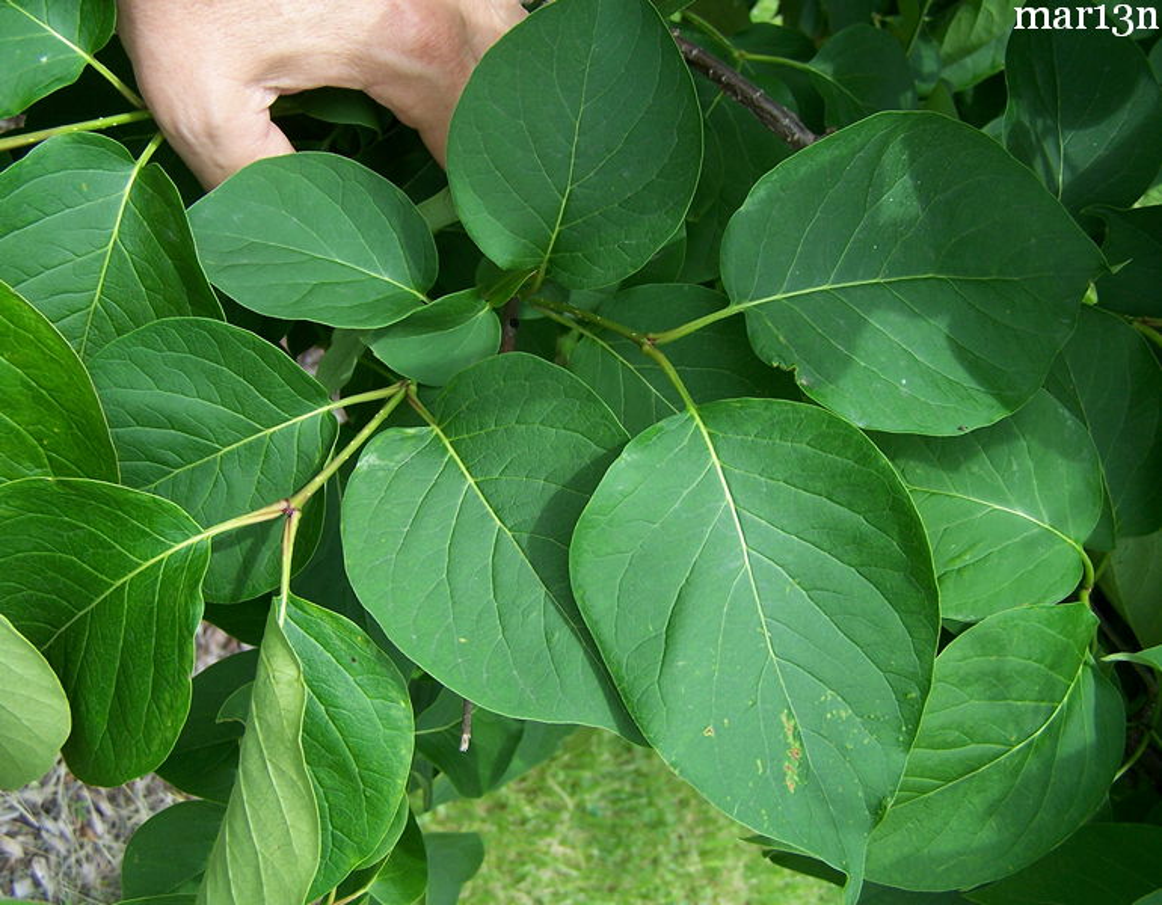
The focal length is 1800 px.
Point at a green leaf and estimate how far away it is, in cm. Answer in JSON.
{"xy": [767, 613], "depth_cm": 39.9}
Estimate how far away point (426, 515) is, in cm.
41.4
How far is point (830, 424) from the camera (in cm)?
40.2
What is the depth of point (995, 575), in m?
0.453
